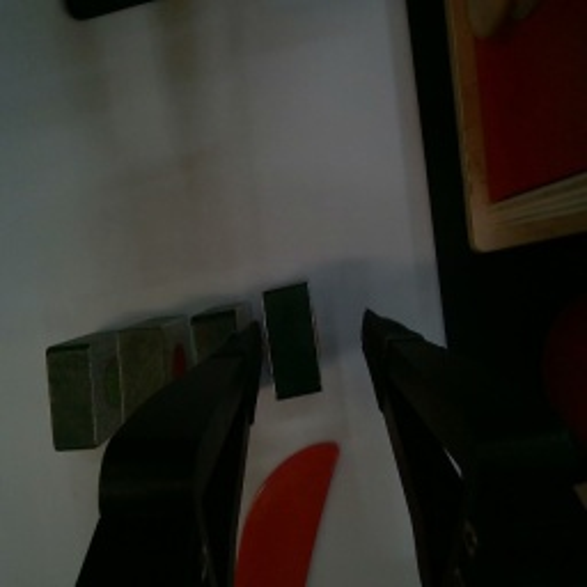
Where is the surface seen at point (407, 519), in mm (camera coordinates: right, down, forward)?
(59, 89, 187)

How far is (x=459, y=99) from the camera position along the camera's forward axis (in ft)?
0.57

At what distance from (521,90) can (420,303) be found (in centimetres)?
8.0

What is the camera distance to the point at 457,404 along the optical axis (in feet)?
0.26

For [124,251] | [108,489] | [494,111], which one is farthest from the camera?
[124,251]

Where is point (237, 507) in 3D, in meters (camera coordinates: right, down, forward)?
(-0.017, 0.048, 0.106)

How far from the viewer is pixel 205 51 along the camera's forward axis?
0.584ft

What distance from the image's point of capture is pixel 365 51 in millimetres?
176

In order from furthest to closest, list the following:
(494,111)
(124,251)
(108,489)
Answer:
(124,251)
(494,111)
(108,489)

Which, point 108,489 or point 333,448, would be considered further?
point 333,448

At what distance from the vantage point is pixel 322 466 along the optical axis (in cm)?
18.7

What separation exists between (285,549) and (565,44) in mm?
203

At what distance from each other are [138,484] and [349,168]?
0.14m

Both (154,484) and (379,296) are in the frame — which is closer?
(154,484)

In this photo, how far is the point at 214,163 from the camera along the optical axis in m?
0.18

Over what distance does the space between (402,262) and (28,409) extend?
20.4cm

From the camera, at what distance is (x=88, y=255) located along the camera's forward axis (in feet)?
0.60

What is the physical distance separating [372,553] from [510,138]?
0.17 metres

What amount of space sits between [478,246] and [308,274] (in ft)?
0.28

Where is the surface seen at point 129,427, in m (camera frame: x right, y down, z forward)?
(-0.036, 0.022, 0.078)

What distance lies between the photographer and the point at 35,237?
0.18 m

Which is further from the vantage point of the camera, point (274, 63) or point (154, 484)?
point (274, 63)

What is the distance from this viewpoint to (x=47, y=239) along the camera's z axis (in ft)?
0.60
